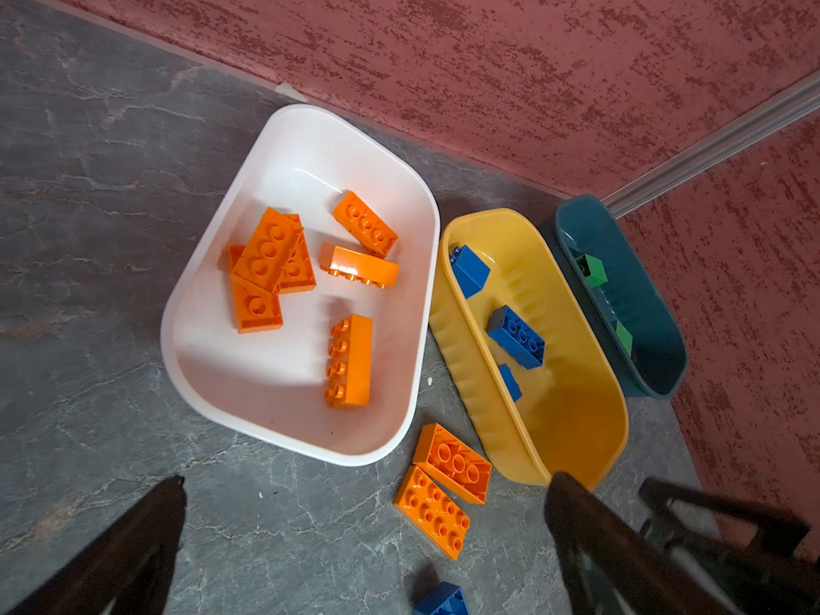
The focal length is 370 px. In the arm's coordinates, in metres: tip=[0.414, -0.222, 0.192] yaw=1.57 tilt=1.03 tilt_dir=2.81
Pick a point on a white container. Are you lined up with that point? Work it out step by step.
White container: at (251, 380)
Where the gripper would land if it went straight down: (225, 496)
Offset right in the picture ≈ 0.006 m
Offset up in the picture ≈ 0.069 m
Picture right, in the arm's axes = (cos(yaw), sin(yaw)) = (cos(1.57), sin(1.57)) = (0.001, 1.000)
Picture up, in the arm's axes = (-sin(yaw), cos(yaw)) = (-1.000, 0.001)
Move = offset right × picture right + offset up × picture up = 0.006 × (0.001, 1.000) + 0.069 × (-1.000, 0.001) = (-0.069, 0.006) m
Goal = tip + move = (0.414, -0.222) + (-0.069, 0.006) = (0.345, -0.216) m
Length of the move = √((-0.069)² + 0.006²) = 0.069 m
Lined up (within 0.02 m)? 0.069 ≥ 0.02, so no
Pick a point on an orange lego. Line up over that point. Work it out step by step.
Orange lego: at (443, 457)
Where the gripper would land if it went straight down: (225, 496)
Offset right in the picture ≈ 0.165 m
Offset up in the picture ≈ 0.025 m
Picture right, in the arm's axes = (cos(yaw), sin(yaw)) = (cos(1.57), sin(1.57)) = (0.001, 1.000)
Picture up, in the arm's axes = (-sin(yaw), cos(yaw)) = (-1.000, 0.001)
Move = offset right × picture right + offset up × picture up = 0.165 × (0.001, 1.000) + 0.025 × (-1.000, 0.001) = (-0.025, 0.165) m
Goal = tip + move = (0.414, -0.222) + (-0.025, 0.165) = (0.389, -0.057) m
Length of the move = √((-0.025)² + 0.165²) = 0.167 m
Lined up before moving (within 0.02 m)? 0.167 ≥ 0.02, so no
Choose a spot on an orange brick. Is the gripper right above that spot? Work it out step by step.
Orange brick: at (353, 214)
Where the gripper would land if it went straight down: (225, 496)
Offset right in the picture ≈ 0.079 m
Offset up in the picture ≈ 0.225 m
Picture right, in the arm's axes = (cos(yaw), sin(yaw)) = (cos(1.57), sin(1.57)) = (0.001, 1.000)
Picture up, in the arm's axes = (-sin(yaw), cos(yaw)) = (-1.000, 0.001)
Move = offset right × picture right + offset up × picture up = 0.079 × (0.001, 1.000) + 0.225 × (-1.000, 0.001) = (-0.225, 0.079) m
Goal = tip + move = (0.414, -0.222) + (-0.225, 0.079) = (0.189, -0.143) m
Length of the move = √((-0.225)² + 0.079²) = 0.238 m
Lined up (within 0.02 m)? 0.238 ≥ 0.02, so no
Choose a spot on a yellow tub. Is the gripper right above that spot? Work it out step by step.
Yellow tub: at (563, 430)
Where the gripper would land if it went straight down: (225, 496)
Offset right in the picture ≈ 0.337 m
Offset up in the picture ≈ 0.055 m
Picture right, in the arm's axes = (cos(yaw), sin(yaw)) = (cos(1.57), sin(1.57)) = (0.001, 1.000)
Picture up, in the arm's axes = (-sin(yaw), cos(yaw)) = (-1.000, 0.001)
Move = offset right × picture right + offset up × picture up = 0.337 × (0.001, 1.000) + 0.055 × (-1.000, 0.001) = (-0.055, 0.337) m
Goal = tip + move = (0.414, -0.222) + (-0.055, 0.337) = (0.359, 0.115) m
Length of the move = √((-0.055)² + 0.337²) = 0.341 m
Lined up (within 0.02 m)? 0.341 ≥ 0.02, so no
